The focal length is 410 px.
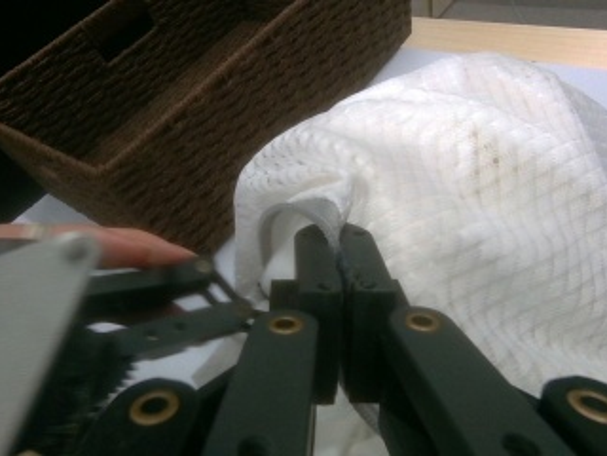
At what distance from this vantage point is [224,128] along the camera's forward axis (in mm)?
303

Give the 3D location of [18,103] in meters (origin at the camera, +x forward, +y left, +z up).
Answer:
(0.411, 0.293, 0.127)

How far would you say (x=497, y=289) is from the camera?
0.418 feet

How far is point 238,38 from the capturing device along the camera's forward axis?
55.6cm

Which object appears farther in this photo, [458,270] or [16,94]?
[16,94]

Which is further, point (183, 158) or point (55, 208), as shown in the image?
point (55, 208)

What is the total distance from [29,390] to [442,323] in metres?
0.08

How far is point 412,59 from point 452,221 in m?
0.36

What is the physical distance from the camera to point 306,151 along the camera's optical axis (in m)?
0.14

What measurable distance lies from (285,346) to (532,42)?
1.482 feet

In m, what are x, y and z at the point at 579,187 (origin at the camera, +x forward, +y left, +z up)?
(0.141, -0.093, 0.014)

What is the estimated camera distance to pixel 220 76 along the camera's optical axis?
28.2 cm

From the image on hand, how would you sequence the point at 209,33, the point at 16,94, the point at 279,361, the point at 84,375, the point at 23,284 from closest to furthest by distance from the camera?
the point at 279,361 < the point at 23,284 < the point at 84,375 < the point at 16,94 < the point at 209,33

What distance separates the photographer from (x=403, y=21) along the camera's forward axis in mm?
438

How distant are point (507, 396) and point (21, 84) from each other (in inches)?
19.70

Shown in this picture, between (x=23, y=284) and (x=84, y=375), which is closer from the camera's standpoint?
(x=23, y=284)

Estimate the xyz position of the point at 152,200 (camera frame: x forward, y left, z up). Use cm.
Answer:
(28.3, 10.5, 1.9)

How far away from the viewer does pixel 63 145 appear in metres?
0.46

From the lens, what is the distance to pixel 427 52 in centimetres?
43.8

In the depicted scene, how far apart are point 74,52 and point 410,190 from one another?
17.65 inches

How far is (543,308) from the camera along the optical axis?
0.438 feet

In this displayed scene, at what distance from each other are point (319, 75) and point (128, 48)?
0.26m

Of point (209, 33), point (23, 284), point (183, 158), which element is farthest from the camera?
point (209, 33)
